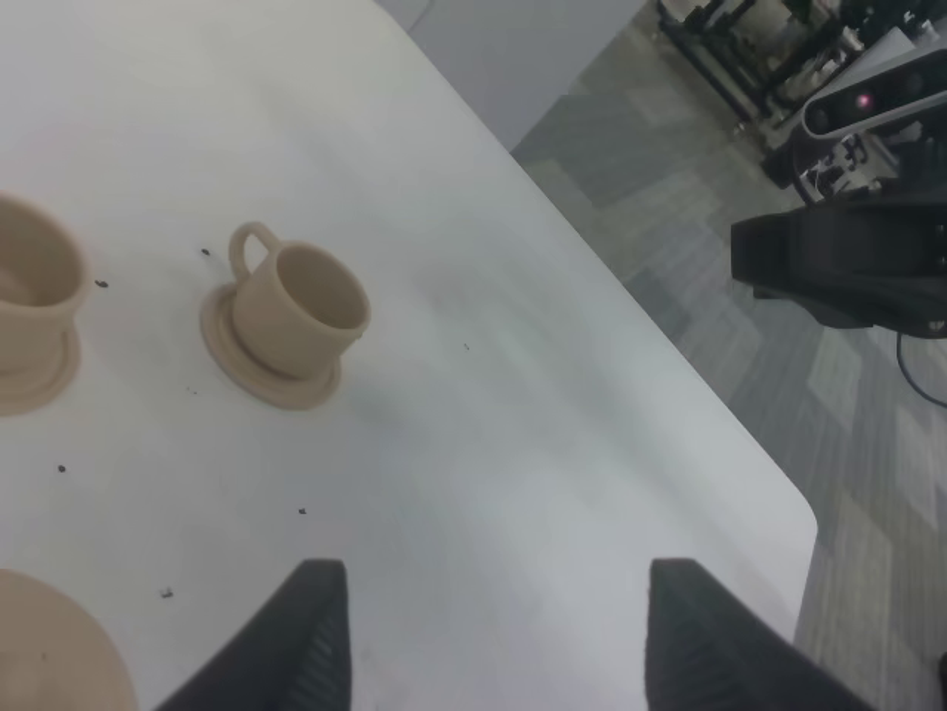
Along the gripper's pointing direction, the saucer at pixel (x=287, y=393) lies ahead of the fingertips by 25.6 centimeters.
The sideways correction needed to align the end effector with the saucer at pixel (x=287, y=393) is 8.7 centimeters left.
